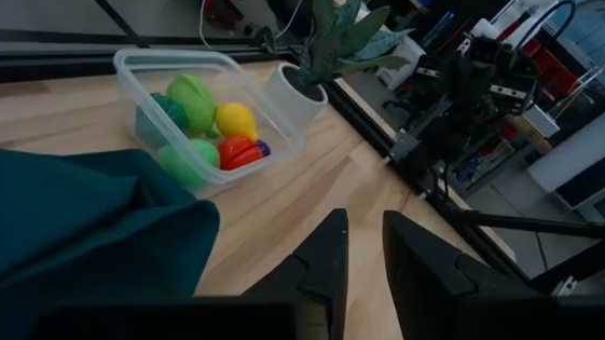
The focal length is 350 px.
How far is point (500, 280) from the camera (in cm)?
6.4
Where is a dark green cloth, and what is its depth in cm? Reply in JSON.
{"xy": [102, 233], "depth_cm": 23.5}
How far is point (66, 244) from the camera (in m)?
0.216
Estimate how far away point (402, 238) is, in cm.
8.3
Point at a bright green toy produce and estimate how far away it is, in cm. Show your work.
Pixel: (187, 91)
Edge pixels: (178, 75), (210, 132)
Span in the image = sqrt((210 - 178)**2 + (132 - 75)**2) = 65 px
Actual span ~ 7.5 cm
Depth = focal length * actual span / span in the image = 350 * 7.5 / 65 = 40.4 cm
